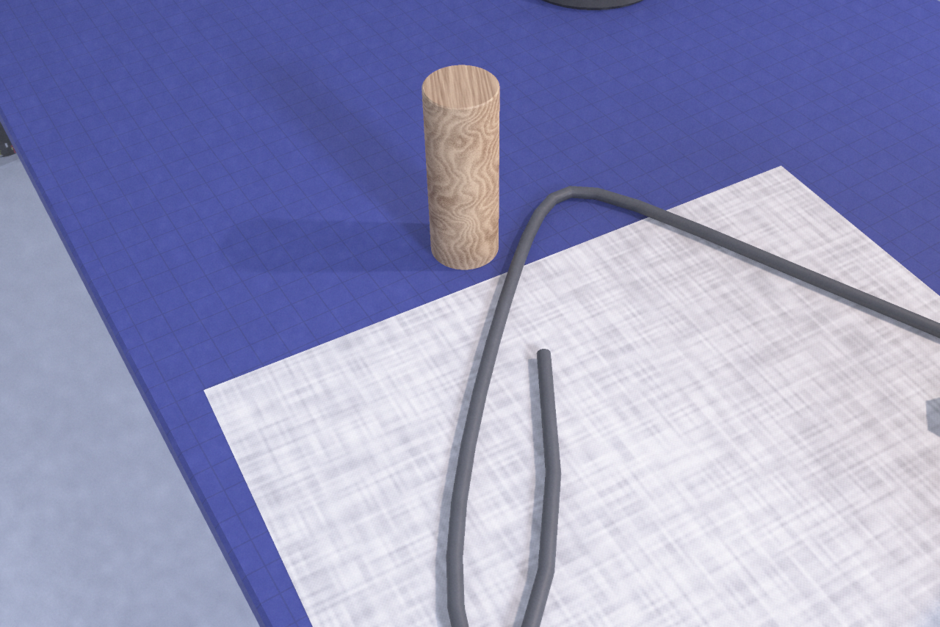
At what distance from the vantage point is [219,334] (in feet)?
1.47

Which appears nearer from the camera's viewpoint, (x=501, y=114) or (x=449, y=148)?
(x=449, y=148)

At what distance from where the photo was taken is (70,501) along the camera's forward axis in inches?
54.08

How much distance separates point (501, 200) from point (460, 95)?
101 millimetres

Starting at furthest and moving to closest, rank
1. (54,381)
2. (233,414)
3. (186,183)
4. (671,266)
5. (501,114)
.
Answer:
(54,381), (501,114), (186,183), (671,266), (233,414)

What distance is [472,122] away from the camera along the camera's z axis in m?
0.41

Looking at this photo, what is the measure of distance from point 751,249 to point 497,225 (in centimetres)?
11.8

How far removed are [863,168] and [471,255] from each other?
21.2 centimetres

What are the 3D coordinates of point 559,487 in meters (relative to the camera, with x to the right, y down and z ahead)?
(0.034, 0.066, 0.386)

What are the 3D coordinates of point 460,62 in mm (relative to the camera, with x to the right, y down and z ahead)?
(-6, -146, 595)

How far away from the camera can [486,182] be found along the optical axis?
0.44 m

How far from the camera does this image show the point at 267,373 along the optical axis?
1.418 ft

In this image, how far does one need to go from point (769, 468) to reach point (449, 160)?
179 mm

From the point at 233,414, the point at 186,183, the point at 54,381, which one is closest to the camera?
the point at 233,414

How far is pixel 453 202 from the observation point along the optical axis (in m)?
0.45

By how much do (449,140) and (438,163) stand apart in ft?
0.05

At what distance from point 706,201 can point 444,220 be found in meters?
0.14

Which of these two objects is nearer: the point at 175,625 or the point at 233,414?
the point at 233,414

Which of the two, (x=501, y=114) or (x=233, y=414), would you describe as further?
(x=501, y=114)

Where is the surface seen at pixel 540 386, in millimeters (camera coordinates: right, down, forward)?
(29, 30, 419)

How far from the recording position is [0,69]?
23.52 inches

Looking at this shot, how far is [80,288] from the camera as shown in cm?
165.6

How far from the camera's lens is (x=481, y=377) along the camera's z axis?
421 millimetres
